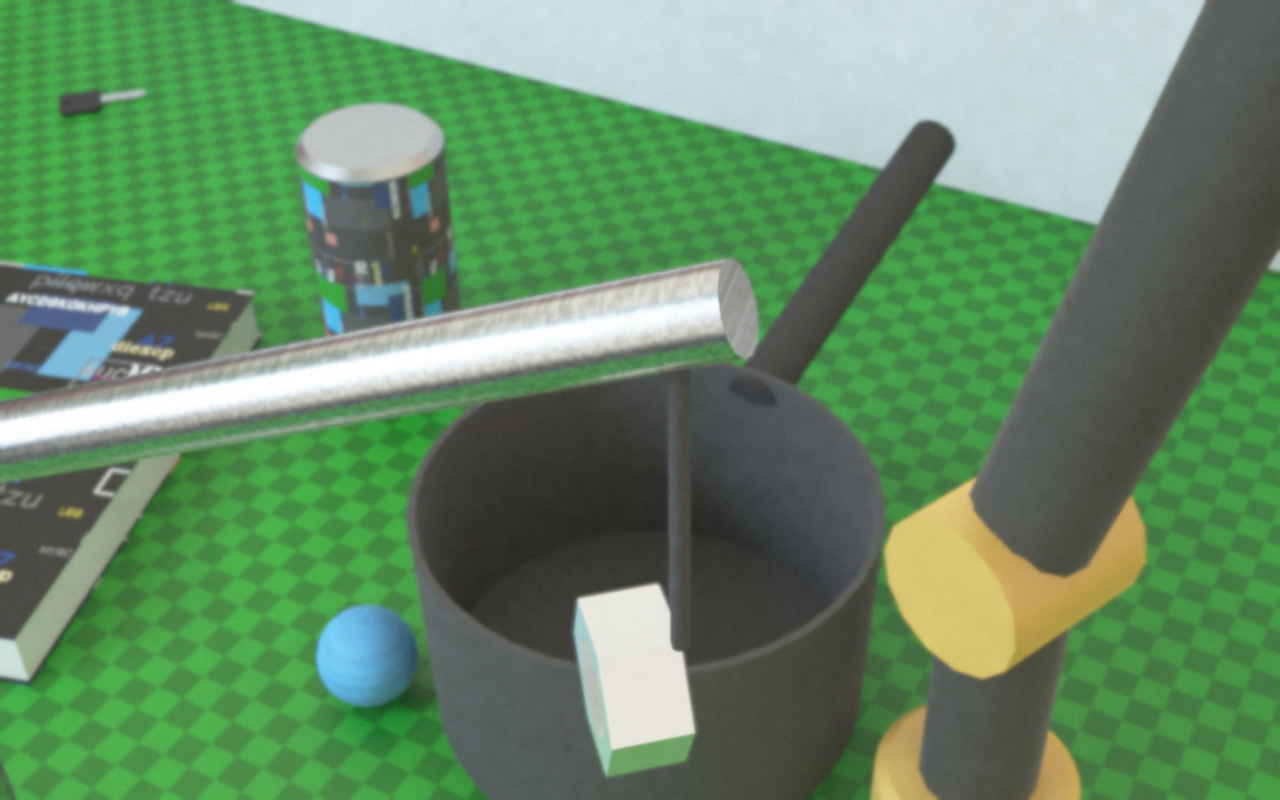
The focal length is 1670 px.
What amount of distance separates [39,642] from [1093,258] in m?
0.450

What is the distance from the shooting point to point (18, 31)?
3.624ft

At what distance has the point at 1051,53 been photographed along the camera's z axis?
2.821 ft

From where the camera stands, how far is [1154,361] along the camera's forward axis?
41.2 cm

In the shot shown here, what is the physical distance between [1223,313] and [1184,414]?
1.292 ft

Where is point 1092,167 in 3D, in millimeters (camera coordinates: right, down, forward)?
(239, -123, 885)

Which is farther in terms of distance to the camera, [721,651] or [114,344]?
[114,344]

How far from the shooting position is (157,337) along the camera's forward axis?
792mm

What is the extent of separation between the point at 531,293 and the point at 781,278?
130 mm

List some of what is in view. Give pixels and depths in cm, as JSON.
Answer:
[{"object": "nut", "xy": [633, 680], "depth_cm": 26.1}, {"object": "ball", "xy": [367, 655], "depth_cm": 62.3}]

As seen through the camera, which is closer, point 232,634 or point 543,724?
point 543,724

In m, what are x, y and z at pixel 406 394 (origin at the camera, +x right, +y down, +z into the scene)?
(-0.033, -0.001, 0.236)

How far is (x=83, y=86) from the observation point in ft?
3.424

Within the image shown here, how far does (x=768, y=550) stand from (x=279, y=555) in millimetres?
208

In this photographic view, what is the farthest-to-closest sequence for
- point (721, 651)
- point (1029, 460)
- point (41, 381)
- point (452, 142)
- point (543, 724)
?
point (452, 142), point (41, 381), point (721, 651), point (543, 724), point (1029, 460)

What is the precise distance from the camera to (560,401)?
664 mm

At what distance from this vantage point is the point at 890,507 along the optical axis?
0.730m

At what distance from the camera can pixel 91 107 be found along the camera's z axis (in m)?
1.016
